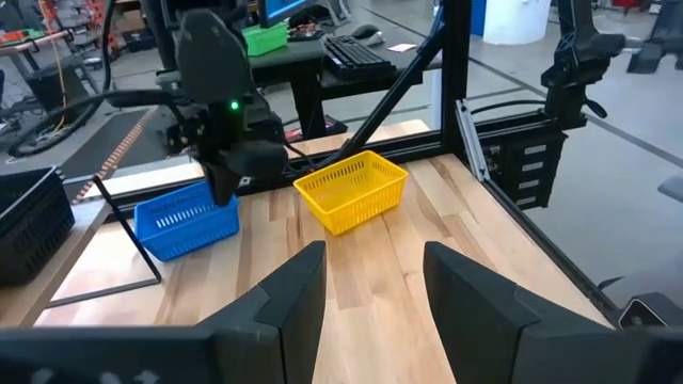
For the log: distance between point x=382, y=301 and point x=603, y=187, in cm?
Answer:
roughly 194.4 centimeters
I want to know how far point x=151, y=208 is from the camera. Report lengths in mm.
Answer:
roughly 573 millimeters
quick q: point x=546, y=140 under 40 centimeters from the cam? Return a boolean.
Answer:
false
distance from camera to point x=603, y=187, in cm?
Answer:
roughly 182.1 centimeters
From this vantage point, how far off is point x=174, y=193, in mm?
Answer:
roughly 583 millimeters
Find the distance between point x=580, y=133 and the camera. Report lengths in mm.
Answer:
roughly 2283 millimeters
